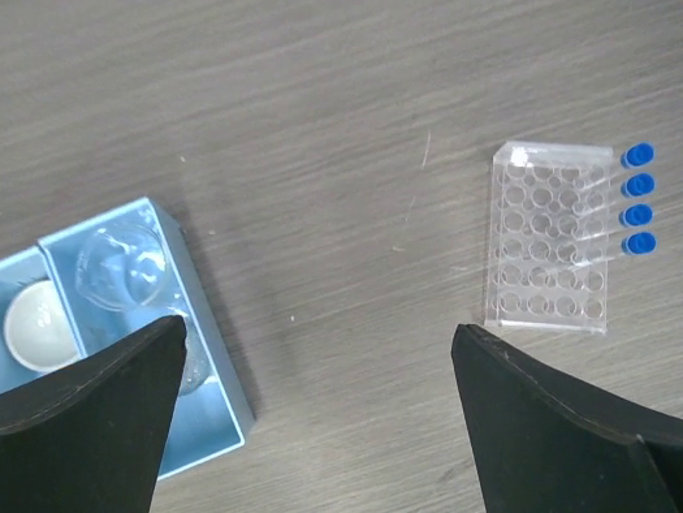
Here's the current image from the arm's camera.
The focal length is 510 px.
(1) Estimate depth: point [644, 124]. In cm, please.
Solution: 40.5 cm
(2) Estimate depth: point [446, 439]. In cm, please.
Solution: 37.2 cm
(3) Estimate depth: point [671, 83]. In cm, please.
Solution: 41.0 cm
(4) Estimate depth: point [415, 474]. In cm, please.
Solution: 36.8 cm
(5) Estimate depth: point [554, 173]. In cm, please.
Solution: 38.8 cm
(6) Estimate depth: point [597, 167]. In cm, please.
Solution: 36.5 cm
